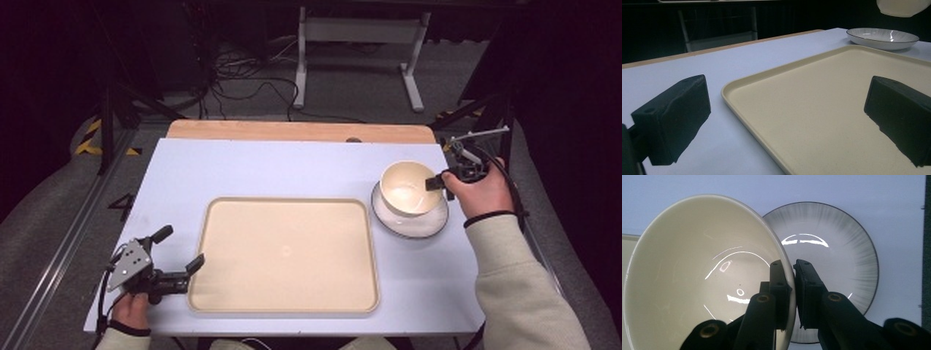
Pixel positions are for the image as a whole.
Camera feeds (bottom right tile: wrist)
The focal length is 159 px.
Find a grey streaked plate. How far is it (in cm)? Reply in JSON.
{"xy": [840, 248], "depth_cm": 21.1}
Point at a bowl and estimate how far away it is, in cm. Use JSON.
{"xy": [702, 277], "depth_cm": 16.5}
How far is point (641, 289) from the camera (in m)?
0.137
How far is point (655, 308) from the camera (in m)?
0.142
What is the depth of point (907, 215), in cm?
21.0
